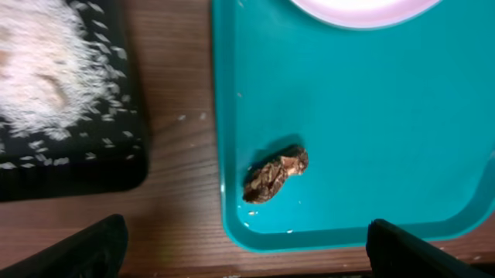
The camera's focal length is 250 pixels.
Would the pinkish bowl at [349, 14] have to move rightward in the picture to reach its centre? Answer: no
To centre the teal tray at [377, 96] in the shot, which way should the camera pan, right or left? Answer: right
